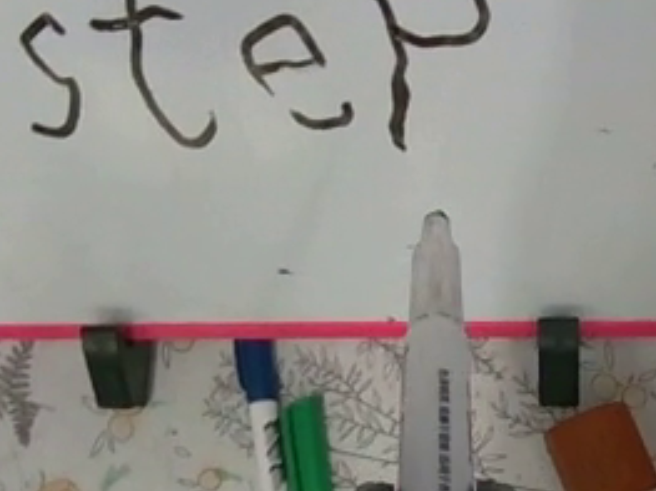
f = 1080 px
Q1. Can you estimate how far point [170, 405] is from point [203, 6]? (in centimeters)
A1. approximately 14.6 cm

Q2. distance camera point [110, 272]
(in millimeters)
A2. approximately 366 mm

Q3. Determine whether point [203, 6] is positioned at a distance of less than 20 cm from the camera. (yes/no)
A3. no

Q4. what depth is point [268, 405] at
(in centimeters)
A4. approximately 37.3 cm

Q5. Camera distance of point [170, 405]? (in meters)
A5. approximately 0.390 m

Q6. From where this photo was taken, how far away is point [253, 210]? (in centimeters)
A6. approximately 34.4 cm

